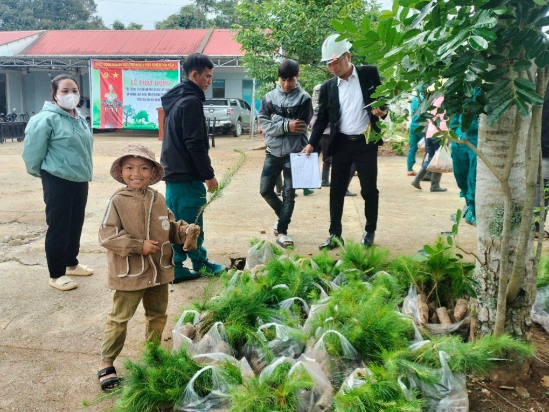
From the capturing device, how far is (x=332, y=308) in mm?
2860

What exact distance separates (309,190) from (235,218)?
2060 millimetres

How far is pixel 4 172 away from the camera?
36.6ft

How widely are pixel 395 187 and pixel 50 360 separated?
6783mm

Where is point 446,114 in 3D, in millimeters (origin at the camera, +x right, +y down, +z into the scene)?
(780, -414, 2387)

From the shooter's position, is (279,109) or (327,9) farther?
(327,9)

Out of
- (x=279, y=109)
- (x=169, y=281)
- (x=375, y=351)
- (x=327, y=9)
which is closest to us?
(x=375, y=351)

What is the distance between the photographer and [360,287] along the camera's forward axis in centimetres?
324

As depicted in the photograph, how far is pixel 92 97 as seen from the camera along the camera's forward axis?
2247 cm

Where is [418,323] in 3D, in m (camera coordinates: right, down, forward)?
(0.84, 0.69, 3.09)

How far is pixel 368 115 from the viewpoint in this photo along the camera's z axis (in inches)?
195

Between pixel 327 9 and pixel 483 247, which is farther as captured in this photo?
pixel 327 9

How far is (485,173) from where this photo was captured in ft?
9.15

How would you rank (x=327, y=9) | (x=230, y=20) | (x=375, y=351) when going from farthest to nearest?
(x=230, y=20), (x=327, y=9), (x=375, y=351)

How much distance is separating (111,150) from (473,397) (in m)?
15.4

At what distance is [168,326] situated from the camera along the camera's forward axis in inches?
145

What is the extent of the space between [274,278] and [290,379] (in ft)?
3.74

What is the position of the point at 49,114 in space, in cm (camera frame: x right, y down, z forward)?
(-179, -73, 422)

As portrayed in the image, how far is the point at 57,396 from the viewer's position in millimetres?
2891

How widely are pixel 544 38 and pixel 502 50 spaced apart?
0.21 m

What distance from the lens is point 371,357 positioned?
8.65ft

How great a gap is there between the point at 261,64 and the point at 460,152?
7.25 m

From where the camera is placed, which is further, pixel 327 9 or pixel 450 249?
pixel 327 9
